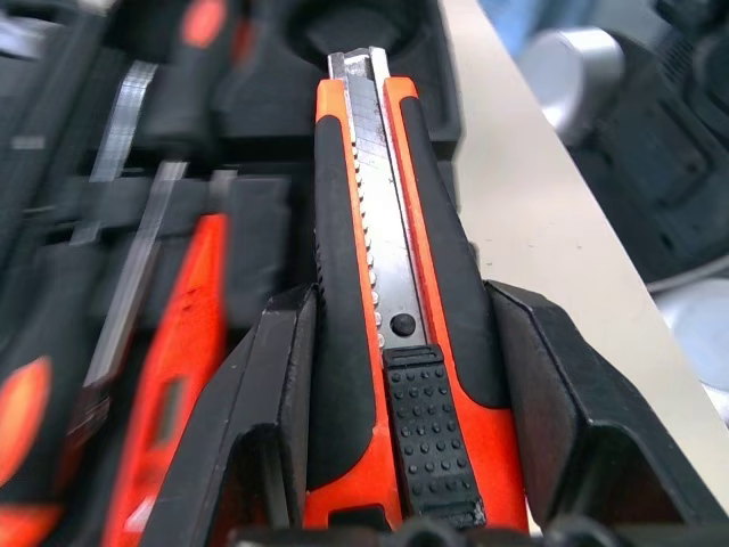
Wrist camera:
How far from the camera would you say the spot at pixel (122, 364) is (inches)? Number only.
4.8
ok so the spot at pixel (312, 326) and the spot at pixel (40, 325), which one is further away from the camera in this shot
spot at pixel (40, 325)
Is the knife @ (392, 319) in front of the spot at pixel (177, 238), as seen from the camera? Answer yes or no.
Yes.
